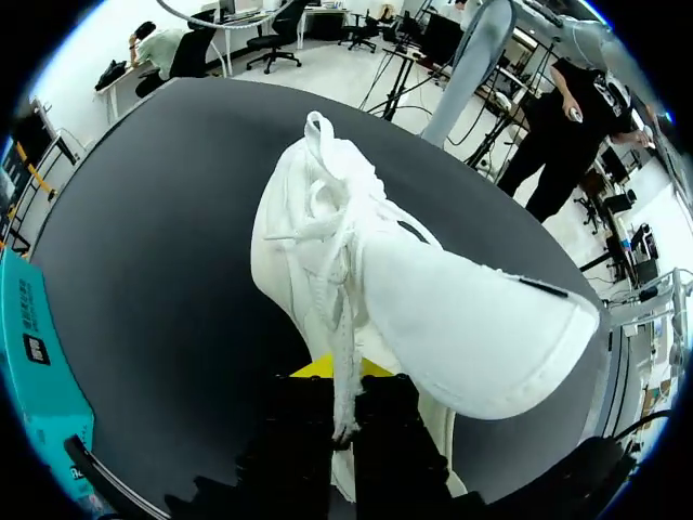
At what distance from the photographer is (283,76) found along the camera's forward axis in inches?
70.18

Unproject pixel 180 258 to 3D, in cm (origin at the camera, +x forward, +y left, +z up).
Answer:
(22.3, 19.6, 0.9)

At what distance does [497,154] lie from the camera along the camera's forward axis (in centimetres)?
161.7

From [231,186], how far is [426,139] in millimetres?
756

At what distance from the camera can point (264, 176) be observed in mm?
280

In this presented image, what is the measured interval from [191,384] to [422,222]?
0.338 m

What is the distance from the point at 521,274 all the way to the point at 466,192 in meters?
0.164

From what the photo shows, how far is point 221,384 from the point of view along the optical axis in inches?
7.23

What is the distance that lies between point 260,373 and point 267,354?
21mm

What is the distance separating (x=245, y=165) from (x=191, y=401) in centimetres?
30.9

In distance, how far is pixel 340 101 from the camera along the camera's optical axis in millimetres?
1643

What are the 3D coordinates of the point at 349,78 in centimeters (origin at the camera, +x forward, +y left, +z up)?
(189.2, -5.8, 206.1)

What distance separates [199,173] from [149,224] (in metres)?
0.105

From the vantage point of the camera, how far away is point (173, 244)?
0.228 meters

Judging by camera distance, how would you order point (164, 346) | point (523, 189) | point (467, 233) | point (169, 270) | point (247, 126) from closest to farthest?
point (164, 346) → point (169, 270) → point (467, 233) → point (247, 126) → point (523, 189)

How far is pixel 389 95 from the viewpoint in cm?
98.6

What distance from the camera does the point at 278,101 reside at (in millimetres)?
357

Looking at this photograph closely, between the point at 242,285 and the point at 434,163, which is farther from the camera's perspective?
the point at 434,163

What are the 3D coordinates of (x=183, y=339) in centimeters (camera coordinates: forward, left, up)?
(19.2, 17.2, -7.9)

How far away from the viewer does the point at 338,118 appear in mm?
350

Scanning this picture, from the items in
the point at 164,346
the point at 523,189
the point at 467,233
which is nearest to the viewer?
the point at 164,346

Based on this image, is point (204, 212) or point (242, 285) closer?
point (242, 285)
